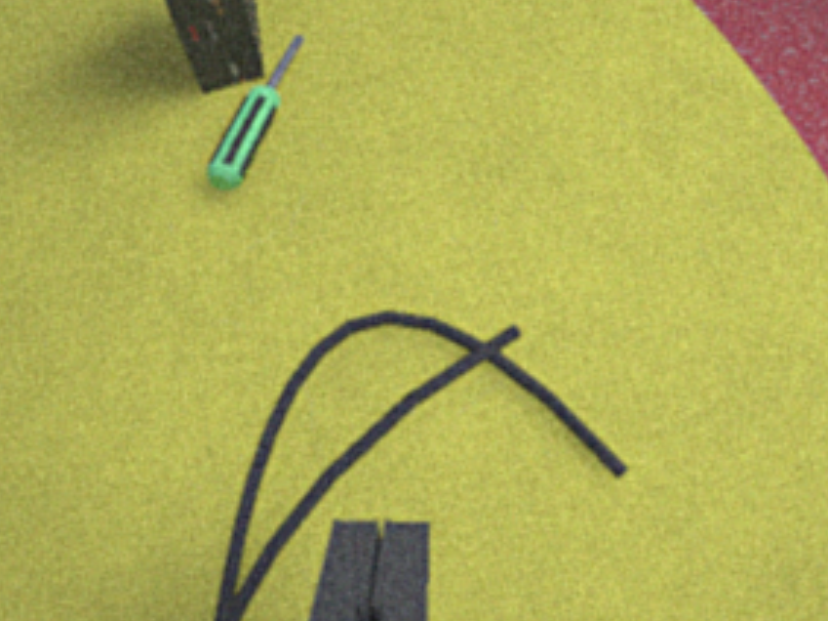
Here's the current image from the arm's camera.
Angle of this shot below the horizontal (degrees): 65
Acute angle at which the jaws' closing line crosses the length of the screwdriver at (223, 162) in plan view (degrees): 77
